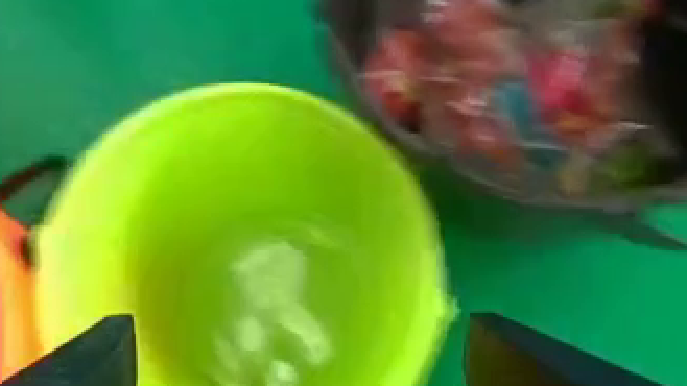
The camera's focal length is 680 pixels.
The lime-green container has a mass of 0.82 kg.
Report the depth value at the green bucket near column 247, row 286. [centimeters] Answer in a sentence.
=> The distance between the lens and the green bucket near column 247, row 286 is 35.3 centimeters.
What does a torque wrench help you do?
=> It helps you tighten a bolt or nut to a set torque.
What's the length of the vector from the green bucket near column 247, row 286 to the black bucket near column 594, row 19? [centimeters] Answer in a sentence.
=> Between the green bucket near column 247, row 286 and the black bucket near column 594, row 19, the distance is 20.9 centimeters.
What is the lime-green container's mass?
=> The lime-green container's mass is 0.82 kg.
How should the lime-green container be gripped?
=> Pinch its rim gently
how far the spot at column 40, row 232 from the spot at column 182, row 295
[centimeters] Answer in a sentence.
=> From the spot at column 40, row 232 to the spot at column 182, row 295 it is 11.1 centimeters.
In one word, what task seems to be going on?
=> Transferring
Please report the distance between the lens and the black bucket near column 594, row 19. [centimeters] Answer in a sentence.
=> The camera's distance to the black bucket near column 594, row 19 comes out to 33.2 centimeters.
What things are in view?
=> Lime bucket, dark container of wrapped candies, orange object
